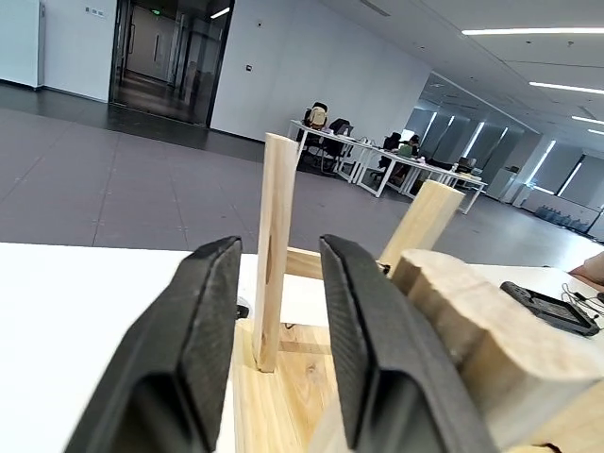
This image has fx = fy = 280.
### Who's farther from the camera here, the point at 11,423 or the point at 536,310?
A: the point at 536,310
B: the point at 11,423
A

### how much further back is the point at 573,299 compared to the point at 257,341
A: 40.6 inches
B: 22.7 inches
B

### Estimate the camera's range to the point at 87,338.
A: 29.3 inches
B: 47.8 inches
C: 18.0 inches
D: 11.1 inches
D

### Which one is farther, camera-wise: the point at 76,395 or the point at 476,394?
A: the point at 476,394
B: the point at 76,395
B

### how far away is the point at 257,341 from the point at 76,395
A: 5.9 inches
B: 10.2 inches
A

